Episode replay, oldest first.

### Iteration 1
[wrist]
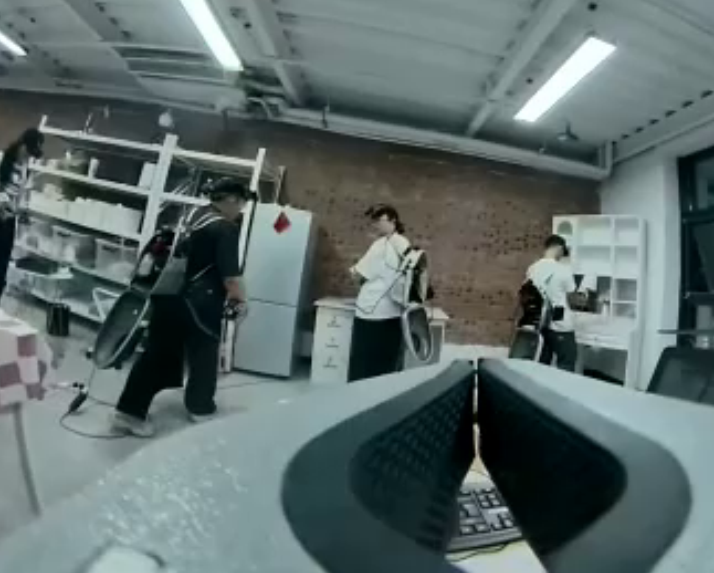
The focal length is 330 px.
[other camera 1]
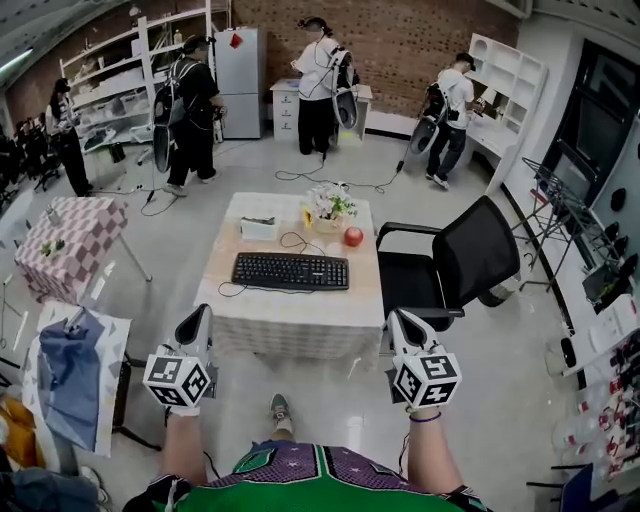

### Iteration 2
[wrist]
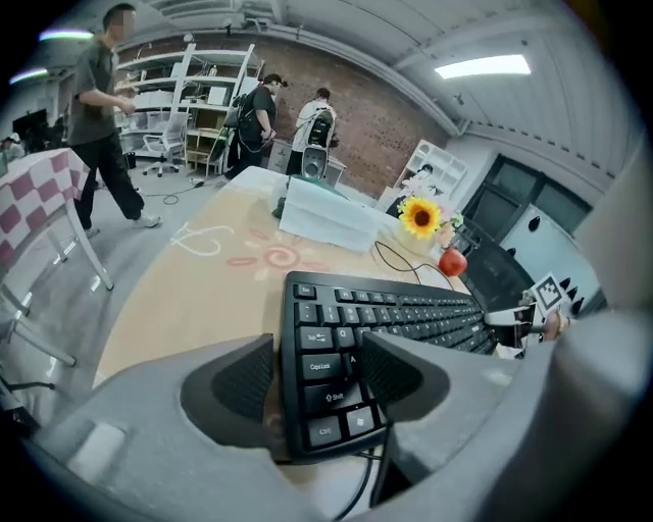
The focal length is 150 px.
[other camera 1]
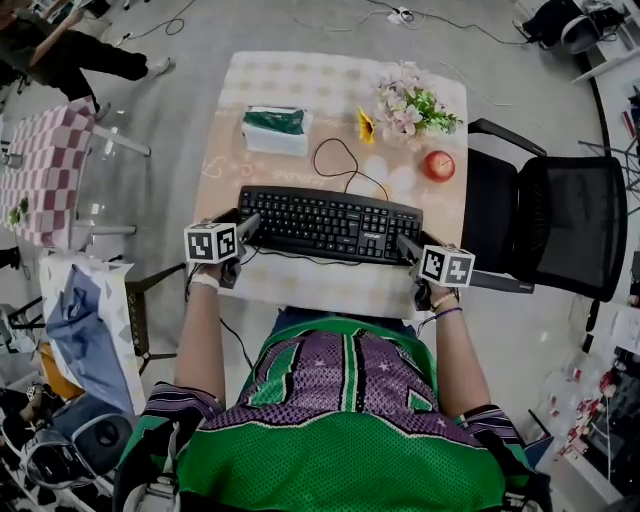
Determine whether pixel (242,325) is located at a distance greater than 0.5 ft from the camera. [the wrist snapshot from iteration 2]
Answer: No
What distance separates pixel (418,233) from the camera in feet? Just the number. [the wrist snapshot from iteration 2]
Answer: 1.0
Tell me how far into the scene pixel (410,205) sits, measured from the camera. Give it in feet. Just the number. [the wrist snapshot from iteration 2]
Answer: 1.0
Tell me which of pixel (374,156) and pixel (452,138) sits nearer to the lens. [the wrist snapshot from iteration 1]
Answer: pixel (452,138)
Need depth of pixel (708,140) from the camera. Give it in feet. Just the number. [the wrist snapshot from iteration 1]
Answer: 5.8
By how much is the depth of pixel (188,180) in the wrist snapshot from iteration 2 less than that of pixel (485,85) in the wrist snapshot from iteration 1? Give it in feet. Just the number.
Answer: 3.1
